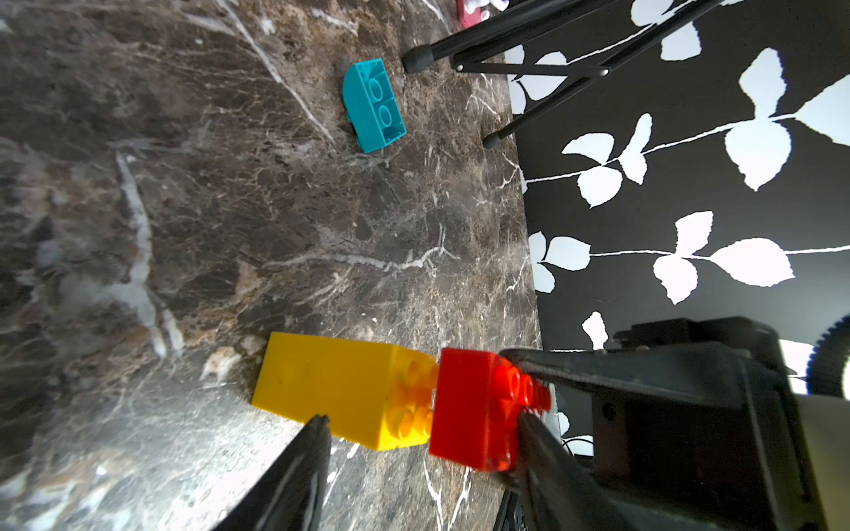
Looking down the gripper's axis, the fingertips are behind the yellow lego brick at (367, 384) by 1.3 cm.
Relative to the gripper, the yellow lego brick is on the left.
